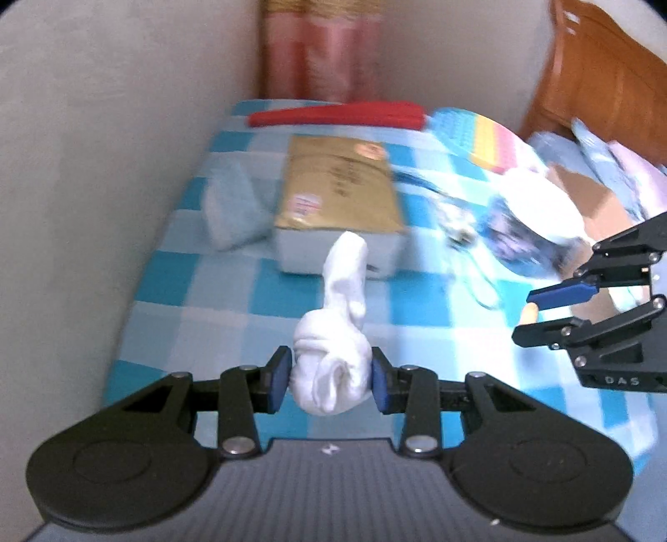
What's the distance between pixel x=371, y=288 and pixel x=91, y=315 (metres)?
0.230m

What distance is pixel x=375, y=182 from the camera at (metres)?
0.249m

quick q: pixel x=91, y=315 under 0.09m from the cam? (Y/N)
N

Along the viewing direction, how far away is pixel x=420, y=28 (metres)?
0.801m

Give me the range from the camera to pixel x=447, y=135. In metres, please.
0.428m

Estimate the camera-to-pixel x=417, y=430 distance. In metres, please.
0.063m

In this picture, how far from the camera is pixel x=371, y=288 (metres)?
0.263m

